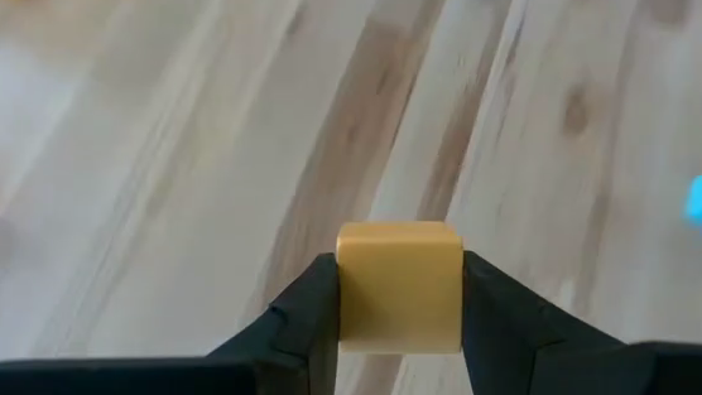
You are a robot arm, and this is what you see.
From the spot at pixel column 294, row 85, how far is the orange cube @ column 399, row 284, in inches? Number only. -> 7.3
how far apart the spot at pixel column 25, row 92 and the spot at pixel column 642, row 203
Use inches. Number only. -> 15.0
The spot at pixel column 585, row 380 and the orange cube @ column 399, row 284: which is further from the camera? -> orange cube @ column 399, row 284
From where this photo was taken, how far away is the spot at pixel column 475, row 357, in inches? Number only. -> 3.3
